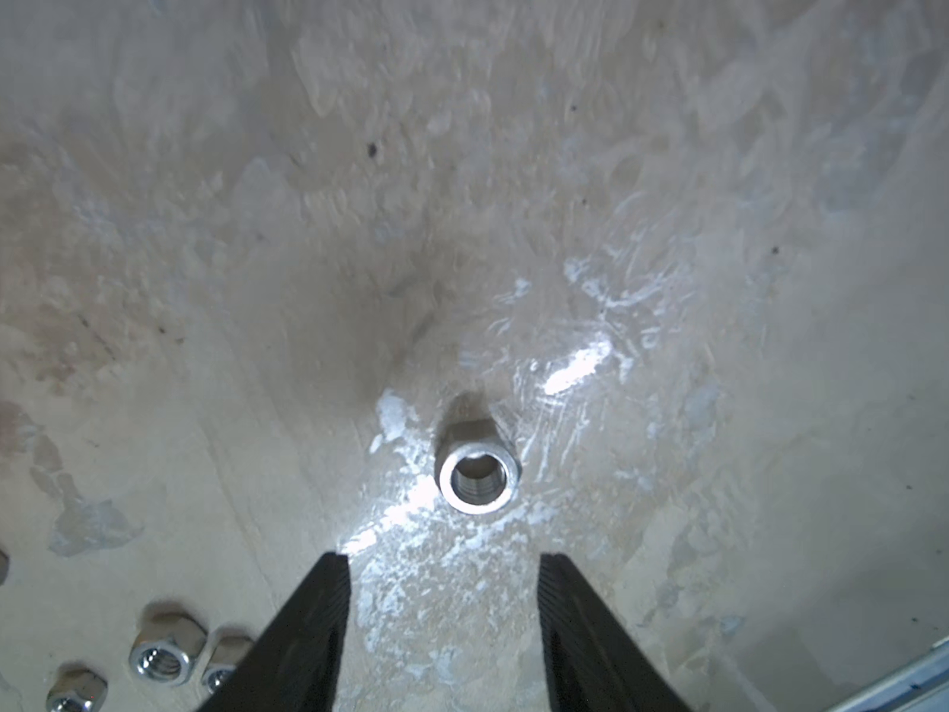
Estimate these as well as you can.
The off-center distance of the single nut at pixel 475,478 from the gripper centerline is 0.9cm to the right.
The gripper's remaining advance to be level with the single nut at pixel 475,478 is 3.8cm.
